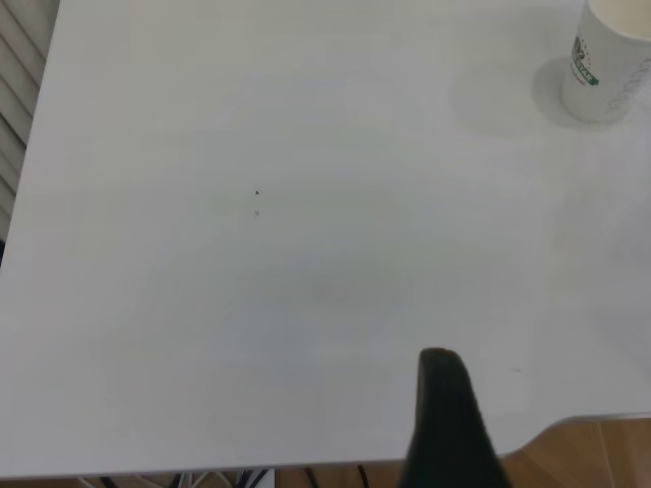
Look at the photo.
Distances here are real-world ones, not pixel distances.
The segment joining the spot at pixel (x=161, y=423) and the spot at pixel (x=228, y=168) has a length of 22.8 centimeters.
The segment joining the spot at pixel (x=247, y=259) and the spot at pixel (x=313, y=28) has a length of 26.4 centimeters.
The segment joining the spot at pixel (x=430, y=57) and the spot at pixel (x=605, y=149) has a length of 18.6 centimeters.
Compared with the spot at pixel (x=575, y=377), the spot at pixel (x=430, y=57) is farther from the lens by 14.2 centimeters.
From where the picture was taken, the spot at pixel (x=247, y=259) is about 52.3 centimeters away.
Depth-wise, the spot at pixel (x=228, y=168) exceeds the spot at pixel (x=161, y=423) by 9.8 centimeters.
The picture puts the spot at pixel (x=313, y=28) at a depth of 63.5 centimeters.
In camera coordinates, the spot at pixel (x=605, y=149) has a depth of 56.2 centimeters.
